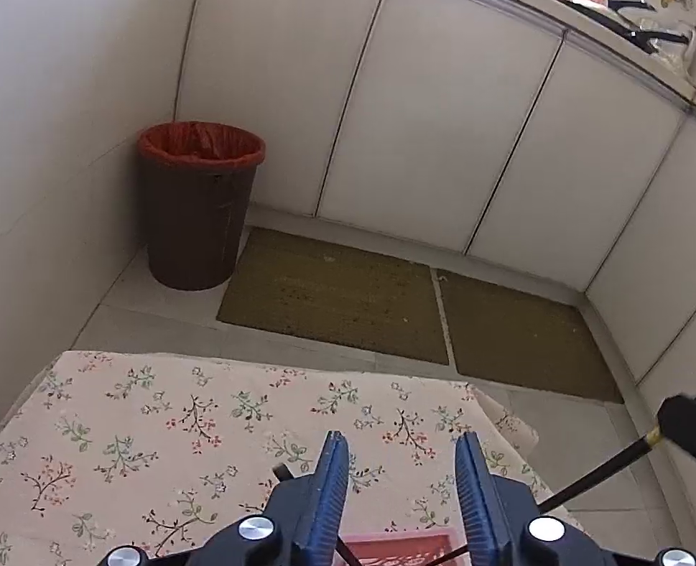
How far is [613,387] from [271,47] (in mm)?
1176

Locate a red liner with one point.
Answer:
(200,146)

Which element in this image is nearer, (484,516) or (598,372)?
(484,516)

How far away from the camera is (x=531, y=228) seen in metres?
1.09

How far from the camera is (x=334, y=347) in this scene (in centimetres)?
88.2

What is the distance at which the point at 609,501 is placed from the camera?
0.69 metres

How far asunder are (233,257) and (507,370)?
0.67 metres

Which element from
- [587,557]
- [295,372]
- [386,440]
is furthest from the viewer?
[295,372]

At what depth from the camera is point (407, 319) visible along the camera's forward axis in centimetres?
101.3

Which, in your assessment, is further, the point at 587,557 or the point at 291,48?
the point at 291,48

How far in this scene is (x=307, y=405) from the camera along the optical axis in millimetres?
408

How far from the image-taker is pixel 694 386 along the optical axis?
697 millimetres

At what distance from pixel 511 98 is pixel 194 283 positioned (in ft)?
2.65

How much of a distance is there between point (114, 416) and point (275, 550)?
353mm

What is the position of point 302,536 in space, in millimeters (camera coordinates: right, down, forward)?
(-10, 48, 75)

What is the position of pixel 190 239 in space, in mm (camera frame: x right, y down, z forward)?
(-314, -91, 846)

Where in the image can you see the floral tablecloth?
(132,441)

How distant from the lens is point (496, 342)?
102.8 cm

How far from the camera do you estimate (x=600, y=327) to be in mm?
1122
